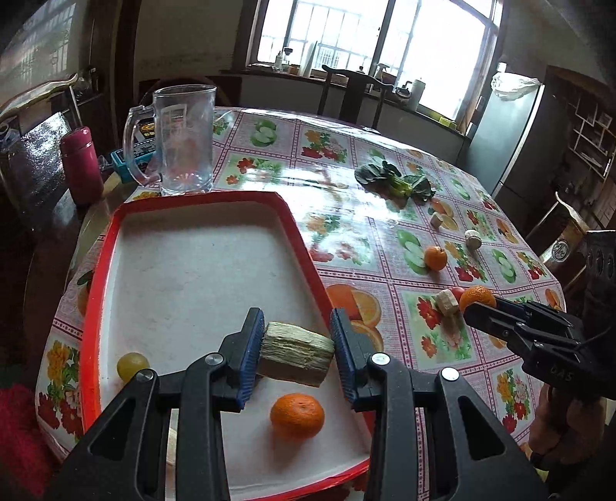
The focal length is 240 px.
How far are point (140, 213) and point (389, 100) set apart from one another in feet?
5.56

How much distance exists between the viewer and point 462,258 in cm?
33.7

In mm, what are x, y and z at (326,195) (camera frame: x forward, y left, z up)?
(363, -48, 89)

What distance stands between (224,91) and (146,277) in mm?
1589

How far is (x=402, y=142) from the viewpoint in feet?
4.81

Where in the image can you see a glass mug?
(184, 138)

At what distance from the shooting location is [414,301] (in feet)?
0.82

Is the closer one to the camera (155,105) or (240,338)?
(240,338)

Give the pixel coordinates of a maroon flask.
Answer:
(81, 165)

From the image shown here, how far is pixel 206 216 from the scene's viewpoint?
0.882 feet

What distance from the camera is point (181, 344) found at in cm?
16.9

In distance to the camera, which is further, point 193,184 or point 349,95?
point 349,95

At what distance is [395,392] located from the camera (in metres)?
0.06

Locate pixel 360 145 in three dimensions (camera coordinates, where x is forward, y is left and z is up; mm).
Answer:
(478, -144, 239)

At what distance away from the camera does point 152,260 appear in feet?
0.71

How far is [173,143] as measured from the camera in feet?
0.79

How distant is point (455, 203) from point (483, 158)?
138.7 centimetres

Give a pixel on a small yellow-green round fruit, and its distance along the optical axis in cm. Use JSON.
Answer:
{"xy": [133, 365], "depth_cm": 12.8}

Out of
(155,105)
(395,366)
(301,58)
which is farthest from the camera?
(301,58)

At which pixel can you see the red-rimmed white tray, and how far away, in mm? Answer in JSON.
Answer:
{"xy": [202, 199], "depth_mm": 267}

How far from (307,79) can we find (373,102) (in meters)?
0.45
